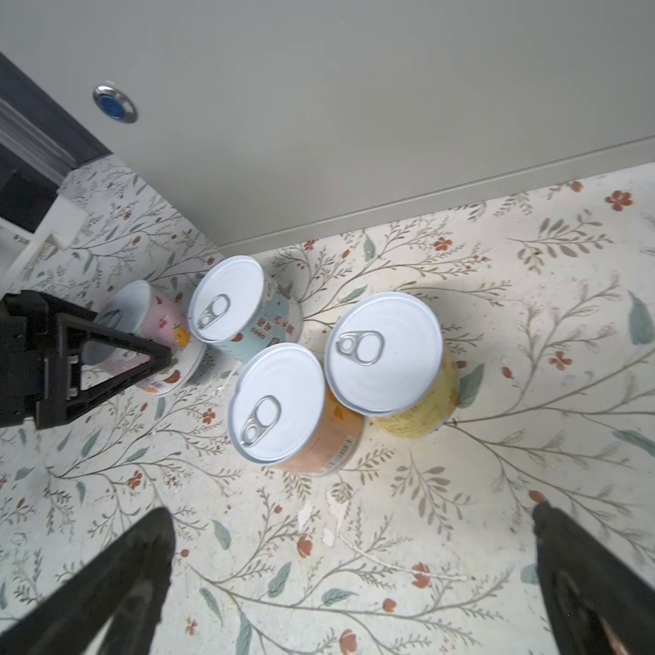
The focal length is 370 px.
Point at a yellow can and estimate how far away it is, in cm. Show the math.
Pixel: (392, 378)
Endpoints: (331, 389), (447, 348)
Size in the image = sqrt((447 - 331)^2 + (389 - 348)^2) = 123 px
True size: about 7.3 cm
Distance = focal length * true size / size in the image = 370 * 7.3 / 123 = 22.0 cm
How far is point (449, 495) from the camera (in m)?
0.229
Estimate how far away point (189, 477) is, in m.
0.315
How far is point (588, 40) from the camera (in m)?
0.208
